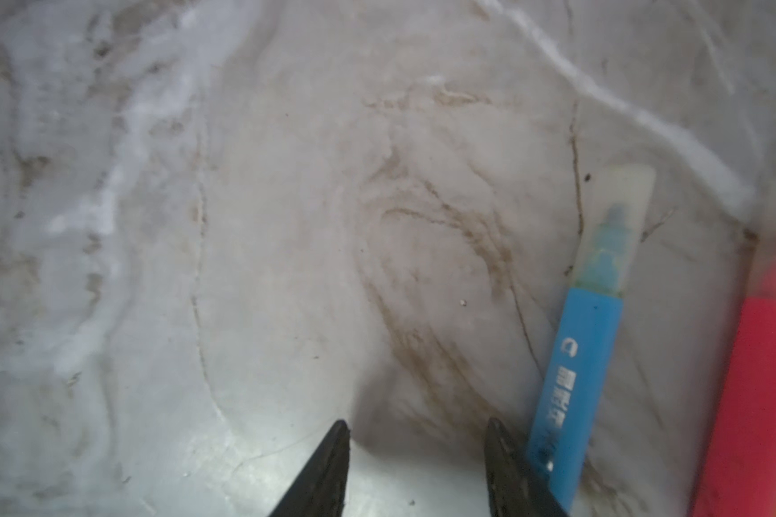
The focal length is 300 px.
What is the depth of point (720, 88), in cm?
9.6
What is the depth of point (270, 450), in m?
0.10
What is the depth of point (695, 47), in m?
0.10
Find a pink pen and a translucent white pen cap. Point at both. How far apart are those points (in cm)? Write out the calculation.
Pink pen: at (749, 455), depth ≈ 8.3 cm
Translucent white pen cap: at (621, 192), depth ≈ 9.8 cm
Difference across the image ≈ 7.6 cm
Depth difference = 9.8 - 8.3 = 1.5 cm
Distance = √(difference across the image² + depth difference²) = √(7.6² + 1.5²) = 7.7 cm
